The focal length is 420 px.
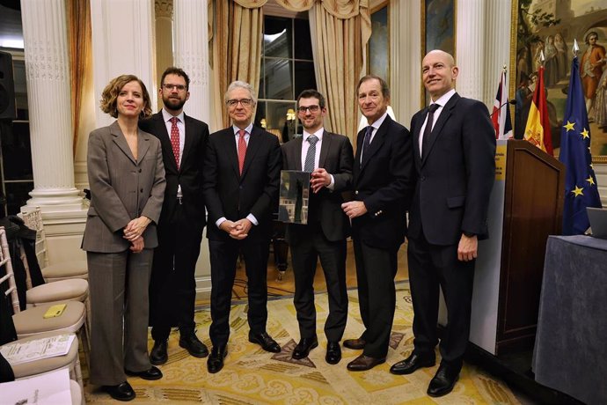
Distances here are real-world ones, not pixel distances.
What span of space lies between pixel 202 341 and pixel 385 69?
5.91 m

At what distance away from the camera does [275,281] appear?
5043 mm

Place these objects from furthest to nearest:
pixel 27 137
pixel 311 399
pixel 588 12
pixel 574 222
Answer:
1. pixel 27 137
2. pixel 588 12
3. pixel 574 222
4. pixel 311 399

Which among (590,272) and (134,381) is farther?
(134,381)

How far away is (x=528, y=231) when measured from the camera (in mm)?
2615

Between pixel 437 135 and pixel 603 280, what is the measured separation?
107 cm

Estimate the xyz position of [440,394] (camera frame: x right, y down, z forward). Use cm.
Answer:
(80, 112, 247)

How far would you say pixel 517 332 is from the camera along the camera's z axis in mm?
2666

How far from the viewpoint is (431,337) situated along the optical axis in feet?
9.02

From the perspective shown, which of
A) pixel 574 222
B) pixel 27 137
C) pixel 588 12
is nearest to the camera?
pixel 574 222

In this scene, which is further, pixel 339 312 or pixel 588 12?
pixel 588 12

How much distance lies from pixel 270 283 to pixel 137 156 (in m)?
2.78

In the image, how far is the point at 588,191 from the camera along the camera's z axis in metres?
3.52

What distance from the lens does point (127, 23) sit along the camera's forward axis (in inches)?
169

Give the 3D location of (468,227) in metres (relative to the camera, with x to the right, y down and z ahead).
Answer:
(0.89, 0.13, 2.28)

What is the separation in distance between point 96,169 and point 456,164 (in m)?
2.01

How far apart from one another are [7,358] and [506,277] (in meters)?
2.62

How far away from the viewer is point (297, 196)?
2.66 meters

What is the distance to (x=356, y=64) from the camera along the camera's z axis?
7.53 metres

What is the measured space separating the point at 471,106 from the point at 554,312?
1172 mm

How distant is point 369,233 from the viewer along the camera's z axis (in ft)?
8.89

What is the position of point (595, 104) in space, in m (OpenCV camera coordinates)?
(2.94, -0.99, 4.28)
